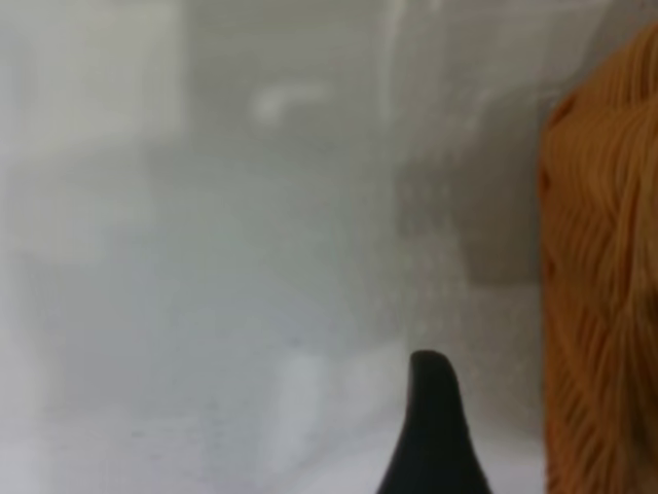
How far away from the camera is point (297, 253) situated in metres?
0.142

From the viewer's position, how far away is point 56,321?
13.8cm

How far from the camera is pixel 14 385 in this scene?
14.0 cm

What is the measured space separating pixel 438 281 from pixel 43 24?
0.099m

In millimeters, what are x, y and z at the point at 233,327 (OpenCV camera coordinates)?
(-23, 17, 144)

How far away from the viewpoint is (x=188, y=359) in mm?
145

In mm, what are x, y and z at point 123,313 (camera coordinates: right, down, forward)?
(-47, 13, 139)

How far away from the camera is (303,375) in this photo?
0.494 ft

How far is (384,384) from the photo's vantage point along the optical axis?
0.508 feet

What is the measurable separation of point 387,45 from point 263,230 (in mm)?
47

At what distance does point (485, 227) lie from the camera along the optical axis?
14.7 cm

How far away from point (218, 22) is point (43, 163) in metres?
0.046

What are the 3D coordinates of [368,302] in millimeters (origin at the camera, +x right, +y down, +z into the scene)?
(8, 12, 148)

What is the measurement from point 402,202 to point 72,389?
0.280 ft

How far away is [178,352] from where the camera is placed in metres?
0.144

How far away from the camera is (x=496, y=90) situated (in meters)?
0.139

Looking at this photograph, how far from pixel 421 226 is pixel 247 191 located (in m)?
0.040

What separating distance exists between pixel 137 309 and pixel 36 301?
2.1 centimetres
